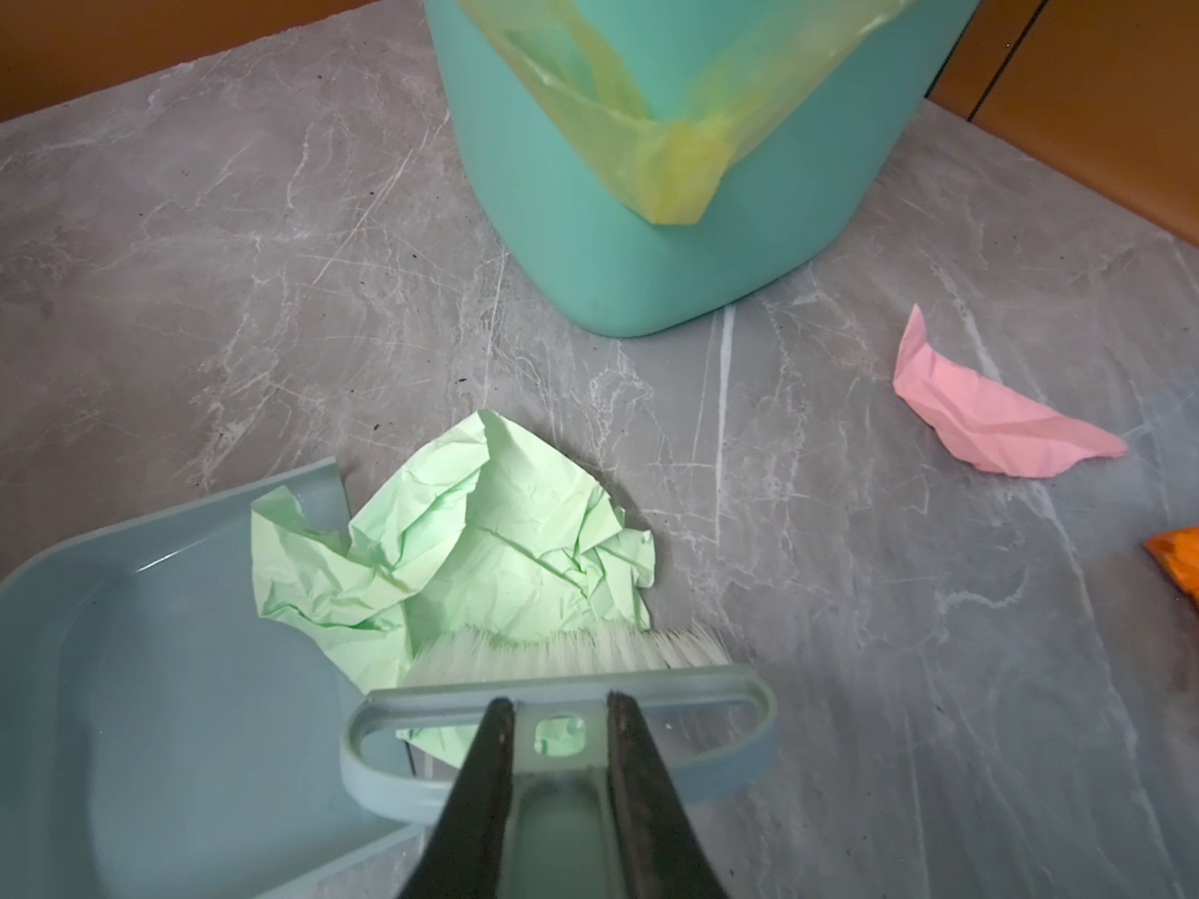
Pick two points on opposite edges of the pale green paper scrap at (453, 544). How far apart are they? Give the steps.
Real size ~ 12.3 cm
Edges: (255, 590), (614, 508)
Size in the image = sqrt((614 - 255)**2 + (590 - 508)**2) = 368 px
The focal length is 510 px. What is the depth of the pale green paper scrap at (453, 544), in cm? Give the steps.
Depth = focal length * real size / size in the image = 510 * 12.3 / 368 = 17.0 cm
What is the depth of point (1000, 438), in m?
0.22
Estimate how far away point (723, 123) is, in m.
0.14
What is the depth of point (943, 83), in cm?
36.7
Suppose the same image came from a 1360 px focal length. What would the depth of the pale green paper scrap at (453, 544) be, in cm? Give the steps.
Depth = focal length * real size / size in the image = 1360 * 12.3 / 368 = 45.5 cm
